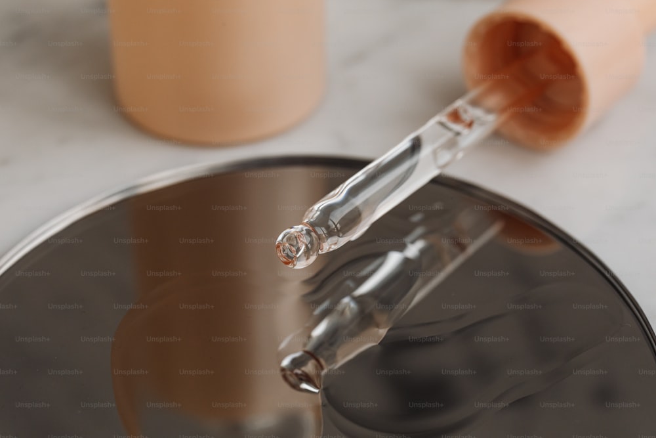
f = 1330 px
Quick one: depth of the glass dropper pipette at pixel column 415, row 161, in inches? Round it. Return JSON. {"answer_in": 8}
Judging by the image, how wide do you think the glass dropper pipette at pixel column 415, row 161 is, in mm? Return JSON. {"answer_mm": 7}
